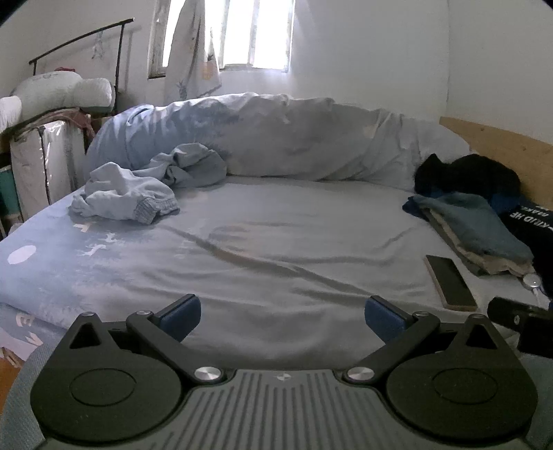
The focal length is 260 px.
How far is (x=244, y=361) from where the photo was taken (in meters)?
0.294

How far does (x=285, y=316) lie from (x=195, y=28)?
5.010ft

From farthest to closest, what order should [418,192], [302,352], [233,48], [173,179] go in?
[233,48], [418,192], [173,179], [302,352]

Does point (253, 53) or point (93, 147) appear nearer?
point (93, 147)

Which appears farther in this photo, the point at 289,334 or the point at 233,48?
the point at 233,48

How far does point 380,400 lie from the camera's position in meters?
0.049

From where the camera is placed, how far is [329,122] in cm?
87.4

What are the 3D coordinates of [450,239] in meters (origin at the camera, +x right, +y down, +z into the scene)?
(0.432, 0.001, 0.589)

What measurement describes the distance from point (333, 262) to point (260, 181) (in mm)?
471

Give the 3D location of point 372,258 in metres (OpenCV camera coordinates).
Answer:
(0.174, 0.038, 0.506)

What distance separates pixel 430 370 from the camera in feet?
0.181

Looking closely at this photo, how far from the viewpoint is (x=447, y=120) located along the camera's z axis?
1.339m

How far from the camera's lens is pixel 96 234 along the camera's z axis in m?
0.488

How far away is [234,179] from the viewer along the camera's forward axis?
2.779 feet

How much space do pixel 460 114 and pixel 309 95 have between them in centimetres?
97.4

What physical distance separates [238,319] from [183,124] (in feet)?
2.450

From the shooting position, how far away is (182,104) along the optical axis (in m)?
0.853

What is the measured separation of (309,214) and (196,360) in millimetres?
607

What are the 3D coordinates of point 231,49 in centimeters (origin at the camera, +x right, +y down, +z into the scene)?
(-34.2, -115.0, 123.5)

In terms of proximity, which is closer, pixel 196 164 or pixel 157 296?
pixel 157 296

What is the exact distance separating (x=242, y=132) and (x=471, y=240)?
0.771 meters

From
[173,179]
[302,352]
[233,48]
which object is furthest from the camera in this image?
[233,48]

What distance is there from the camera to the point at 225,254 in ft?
1.568
